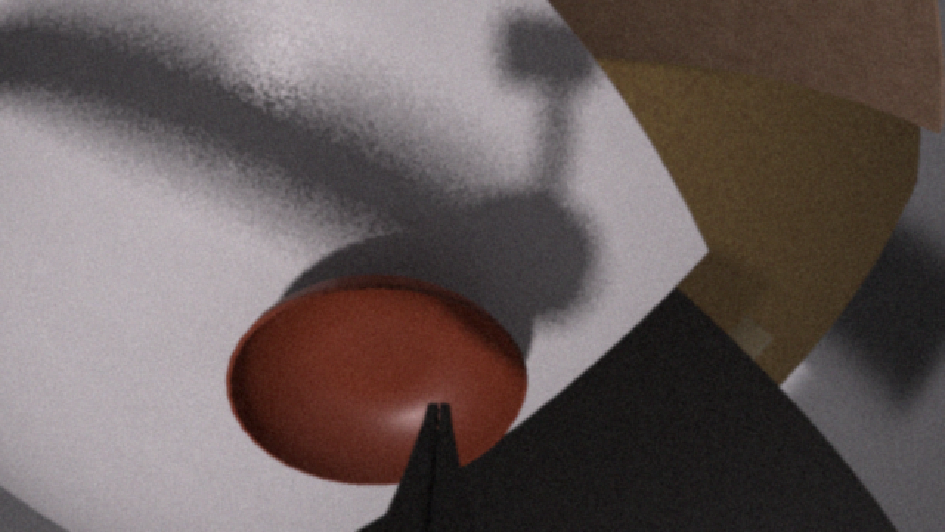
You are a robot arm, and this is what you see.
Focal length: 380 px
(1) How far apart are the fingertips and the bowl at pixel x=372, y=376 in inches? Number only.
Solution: 6.8
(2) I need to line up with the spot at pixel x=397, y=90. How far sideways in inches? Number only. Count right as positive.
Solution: -1.1
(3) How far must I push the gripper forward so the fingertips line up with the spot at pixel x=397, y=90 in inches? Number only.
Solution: 5.3
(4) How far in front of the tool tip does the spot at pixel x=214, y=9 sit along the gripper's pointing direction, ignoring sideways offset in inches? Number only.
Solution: 4.6
